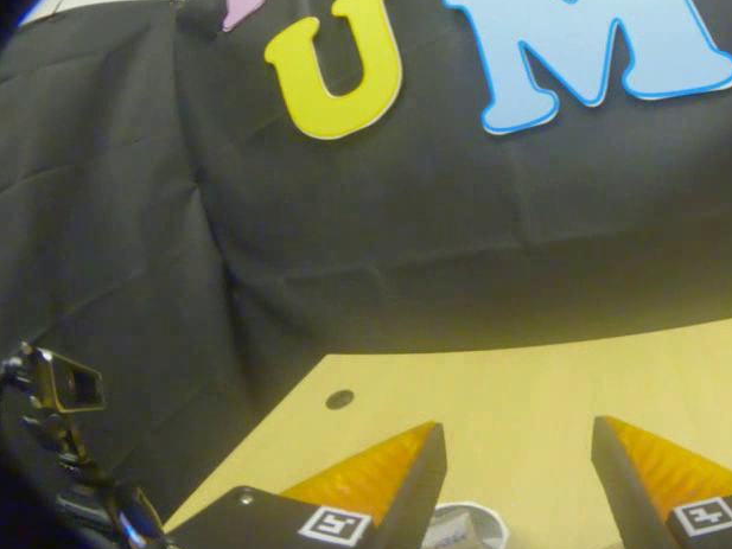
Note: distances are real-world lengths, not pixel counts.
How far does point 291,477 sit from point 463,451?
0.835 ft

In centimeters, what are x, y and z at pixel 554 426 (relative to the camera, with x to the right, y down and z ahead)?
(20.8, 21.3, 38.3)

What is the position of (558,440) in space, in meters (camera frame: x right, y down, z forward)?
(0.200, 0.223, 0.359)

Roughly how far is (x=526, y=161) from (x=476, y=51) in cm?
20.9

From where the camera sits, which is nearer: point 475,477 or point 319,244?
point 475,477

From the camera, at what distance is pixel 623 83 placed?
0.335 metres

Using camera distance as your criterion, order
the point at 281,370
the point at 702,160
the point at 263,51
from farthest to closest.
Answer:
the point at 281,370 > the point at 263,51 > the point at 702,160

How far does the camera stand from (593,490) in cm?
27.1

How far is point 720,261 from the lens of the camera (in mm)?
346

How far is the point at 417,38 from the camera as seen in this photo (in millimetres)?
504

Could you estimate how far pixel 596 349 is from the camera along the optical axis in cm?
47.6

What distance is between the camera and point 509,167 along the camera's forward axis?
49.9 cm

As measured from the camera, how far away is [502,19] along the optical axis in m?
0.404

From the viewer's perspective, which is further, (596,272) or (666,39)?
(596,272)

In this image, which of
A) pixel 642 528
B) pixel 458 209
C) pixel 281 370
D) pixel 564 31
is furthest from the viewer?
pixel 281 370

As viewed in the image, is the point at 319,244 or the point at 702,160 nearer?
the point at 702,160

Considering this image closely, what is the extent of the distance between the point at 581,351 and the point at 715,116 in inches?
16.79

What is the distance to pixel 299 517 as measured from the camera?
80 millimetres

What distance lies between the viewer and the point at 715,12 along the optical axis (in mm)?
197

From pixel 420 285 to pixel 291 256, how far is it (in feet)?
1.113

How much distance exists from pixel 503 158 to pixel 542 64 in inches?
6.58

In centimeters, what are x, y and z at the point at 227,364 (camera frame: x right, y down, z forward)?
(-42.6, 28.6, 104.3)

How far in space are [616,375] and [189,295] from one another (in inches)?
39.52
